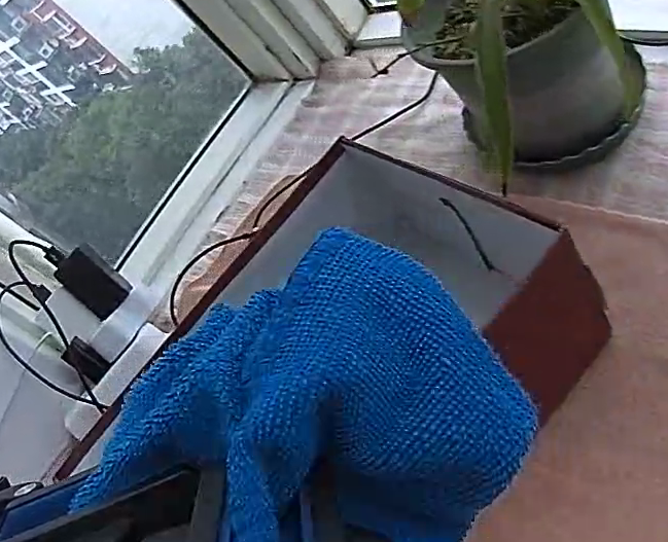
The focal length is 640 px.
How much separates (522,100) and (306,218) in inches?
6.44

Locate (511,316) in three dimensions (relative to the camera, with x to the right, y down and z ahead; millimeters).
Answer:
(79, 19, 277)

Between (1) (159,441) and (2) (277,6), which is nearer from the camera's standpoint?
(1) (159,441)

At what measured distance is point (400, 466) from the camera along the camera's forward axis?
0.103 meters

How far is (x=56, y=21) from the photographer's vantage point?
557mm

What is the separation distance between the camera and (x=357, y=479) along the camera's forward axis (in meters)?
0.106

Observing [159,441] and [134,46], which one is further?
[134,46]

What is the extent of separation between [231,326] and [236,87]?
2.096ft

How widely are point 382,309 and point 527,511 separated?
0.839 feet

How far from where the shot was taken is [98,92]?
606mm

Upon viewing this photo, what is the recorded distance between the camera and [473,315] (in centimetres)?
40.8

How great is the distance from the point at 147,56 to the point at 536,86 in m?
0.429

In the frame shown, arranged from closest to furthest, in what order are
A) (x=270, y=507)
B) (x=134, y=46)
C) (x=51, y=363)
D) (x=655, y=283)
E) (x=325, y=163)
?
1. (x=270, y=507)
2. (x=655, y=283)
3. (x=325, y=163)
4. (x=51, y=363)
5. (x=134, y=46)

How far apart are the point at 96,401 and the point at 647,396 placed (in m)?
0.437

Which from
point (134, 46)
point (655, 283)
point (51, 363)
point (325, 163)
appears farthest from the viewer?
point (134, 46)

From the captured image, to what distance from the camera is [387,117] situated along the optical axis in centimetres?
59.0

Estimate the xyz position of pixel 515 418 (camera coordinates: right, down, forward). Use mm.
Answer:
(32, 25, 106)

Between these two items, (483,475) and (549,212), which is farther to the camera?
(549,212)

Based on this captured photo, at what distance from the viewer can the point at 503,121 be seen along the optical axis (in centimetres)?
30.4

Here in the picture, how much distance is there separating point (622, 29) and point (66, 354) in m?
0.555

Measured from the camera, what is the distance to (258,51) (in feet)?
2.236

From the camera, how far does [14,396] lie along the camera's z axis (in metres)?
0.527

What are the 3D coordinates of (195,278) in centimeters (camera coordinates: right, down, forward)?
(-13.5, 0.7, 61.1)
